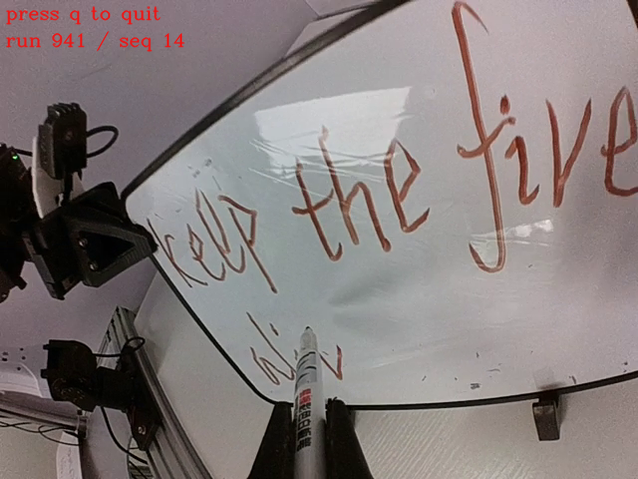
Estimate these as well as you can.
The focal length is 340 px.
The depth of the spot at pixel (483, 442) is 0.18 m.
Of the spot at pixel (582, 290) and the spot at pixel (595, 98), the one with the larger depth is the spot at pixel (582, 290).
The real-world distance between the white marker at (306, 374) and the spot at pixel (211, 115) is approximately 0.12 m.
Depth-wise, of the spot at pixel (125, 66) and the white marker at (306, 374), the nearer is the white marker at (306, 374).
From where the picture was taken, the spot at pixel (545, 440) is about 0.14 m away.
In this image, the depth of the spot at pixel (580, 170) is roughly 0.10 m.
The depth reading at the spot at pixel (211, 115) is 0.15 m.
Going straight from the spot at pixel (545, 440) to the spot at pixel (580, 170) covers 0.15 m.
